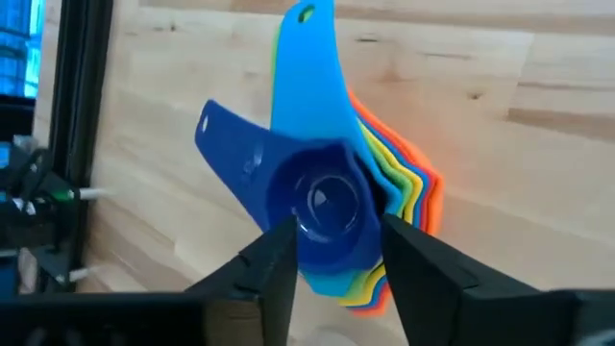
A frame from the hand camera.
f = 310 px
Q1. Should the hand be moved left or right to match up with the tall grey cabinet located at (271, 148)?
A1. no tall grey cabinet in this image

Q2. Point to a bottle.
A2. not in the image

